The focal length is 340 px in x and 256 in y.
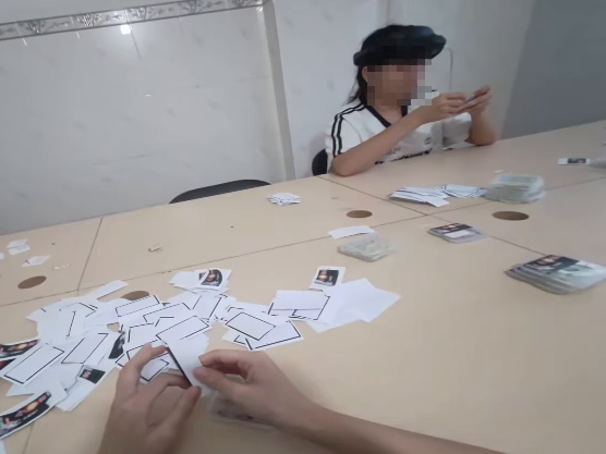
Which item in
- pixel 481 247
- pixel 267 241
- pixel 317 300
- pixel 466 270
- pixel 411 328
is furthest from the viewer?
pixel 267 241

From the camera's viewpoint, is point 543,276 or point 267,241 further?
point 267,241

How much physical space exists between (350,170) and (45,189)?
5.291ft

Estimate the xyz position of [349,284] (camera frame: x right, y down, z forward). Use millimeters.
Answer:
(65, 113, 530)

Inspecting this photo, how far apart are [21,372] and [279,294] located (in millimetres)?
360

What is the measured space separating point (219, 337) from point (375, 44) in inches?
44.53

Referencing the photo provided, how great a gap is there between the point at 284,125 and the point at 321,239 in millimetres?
1672

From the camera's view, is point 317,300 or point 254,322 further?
point 317,300

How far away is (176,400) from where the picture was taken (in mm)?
260

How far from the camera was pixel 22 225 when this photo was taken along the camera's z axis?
1701mm

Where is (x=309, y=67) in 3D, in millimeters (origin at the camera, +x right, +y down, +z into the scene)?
(14, -1103, 1932)

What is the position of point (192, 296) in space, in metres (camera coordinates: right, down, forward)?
(-0.169, 0.142, 0.500)

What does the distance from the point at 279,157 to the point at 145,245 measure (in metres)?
1.668

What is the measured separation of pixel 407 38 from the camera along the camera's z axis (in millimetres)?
1076

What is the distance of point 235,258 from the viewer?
640 mm

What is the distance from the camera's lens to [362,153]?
1.159m

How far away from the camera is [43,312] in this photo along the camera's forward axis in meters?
0.470

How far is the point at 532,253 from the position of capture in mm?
615

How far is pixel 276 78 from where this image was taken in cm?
195.8

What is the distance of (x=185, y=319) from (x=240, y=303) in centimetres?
8.4

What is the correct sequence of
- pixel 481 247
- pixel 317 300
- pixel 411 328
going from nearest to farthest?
pixel 411 328, pixel 317 300, pixel 481 247

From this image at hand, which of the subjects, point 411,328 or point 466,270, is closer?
point 411,328

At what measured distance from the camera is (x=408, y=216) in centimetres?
78.2
